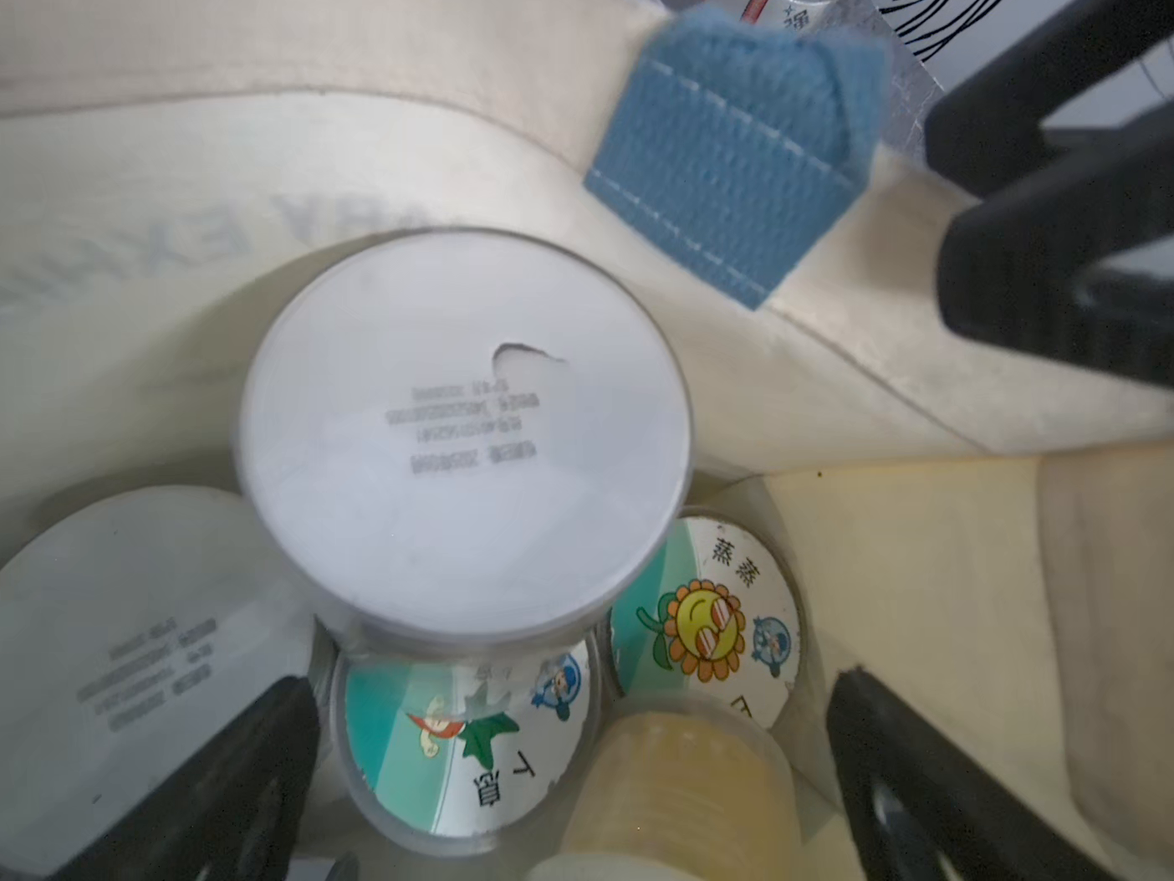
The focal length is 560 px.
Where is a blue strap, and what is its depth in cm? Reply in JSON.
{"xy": [735, 154], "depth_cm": 9.0}
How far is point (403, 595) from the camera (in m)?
0.09
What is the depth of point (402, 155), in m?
0.10
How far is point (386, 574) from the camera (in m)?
0.09
